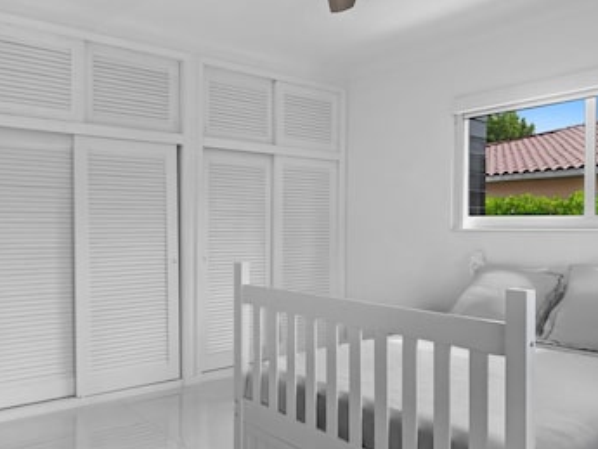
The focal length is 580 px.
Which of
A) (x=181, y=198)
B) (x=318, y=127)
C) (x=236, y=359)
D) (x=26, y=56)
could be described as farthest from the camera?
(x=318, y=127)

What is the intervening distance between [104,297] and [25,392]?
2.12ft

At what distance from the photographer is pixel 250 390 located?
2.52 m

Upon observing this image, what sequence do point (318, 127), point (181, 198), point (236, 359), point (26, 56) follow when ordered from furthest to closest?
point (318, 127) → point (181, 198) → point (26, 56) → point (236, 359)

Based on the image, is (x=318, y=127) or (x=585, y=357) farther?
(x=318, y=127)

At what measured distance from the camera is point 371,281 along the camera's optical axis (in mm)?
4458

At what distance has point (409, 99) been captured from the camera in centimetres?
413

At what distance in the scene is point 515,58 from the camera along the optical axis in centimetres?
347

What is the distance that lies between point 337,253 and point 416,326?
2875 millimetres

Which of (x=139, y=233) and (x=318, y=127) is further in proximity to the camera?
(x=318, y=127)

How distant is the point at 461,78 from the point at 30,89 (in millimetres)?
2637

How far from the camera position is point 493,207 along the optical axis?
3784 millimetres

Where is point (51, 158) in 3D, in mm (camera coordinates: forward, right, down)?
(3281, -1409, -379)

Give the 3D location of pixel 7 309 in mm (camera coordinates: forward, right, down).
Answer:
(3145, -1566, 452)

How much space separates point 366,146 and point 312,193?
21.8 inches

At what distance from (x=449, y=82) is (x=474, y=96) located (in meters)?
0.24

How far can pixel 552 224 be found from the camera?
3.41 m

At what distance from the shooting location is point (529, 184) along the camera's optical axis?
3.58 metres

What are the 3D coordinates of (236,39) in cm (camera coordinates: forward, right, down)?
(380, -42, -124)

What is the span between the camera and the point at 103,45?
3.41 m

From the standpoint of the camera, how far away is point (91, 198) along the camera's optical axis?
340 cm

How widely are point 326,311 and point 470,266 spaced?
1.90 m
